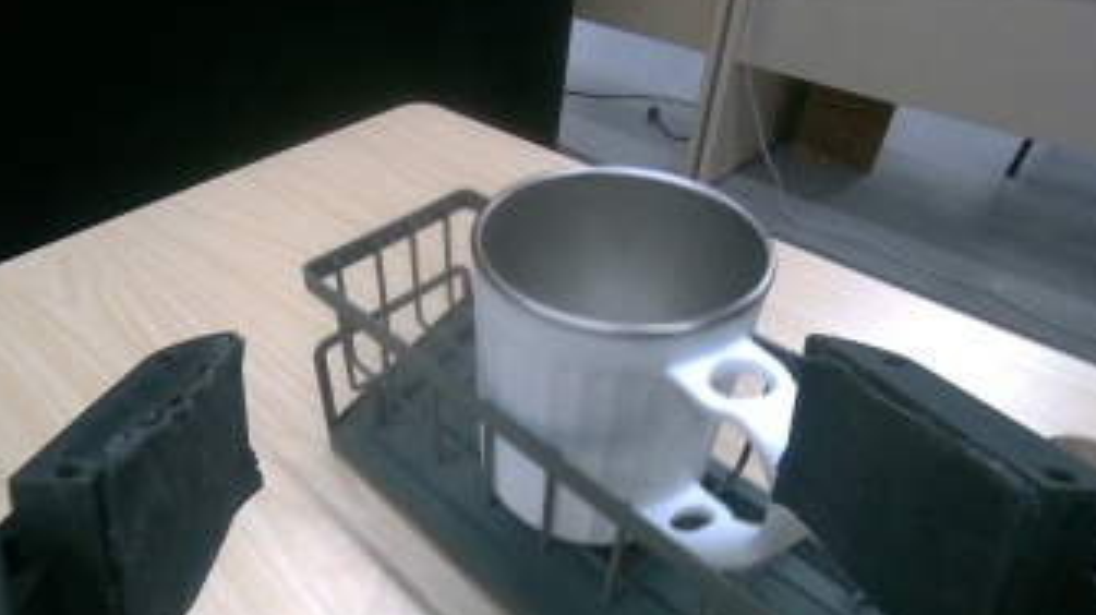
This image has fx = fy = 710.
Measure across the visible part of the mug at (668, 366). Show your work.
Actual span ≈ 8.5 cm
Edge pixels: (480, 379), (780, 359)
Span in pixels = √((780 - 480)² + (379 - 359)²) = 301 px
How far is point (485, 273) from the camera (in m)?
0.193
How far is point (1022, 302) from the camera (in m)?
1.466
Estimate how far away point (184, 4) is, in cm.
93.8
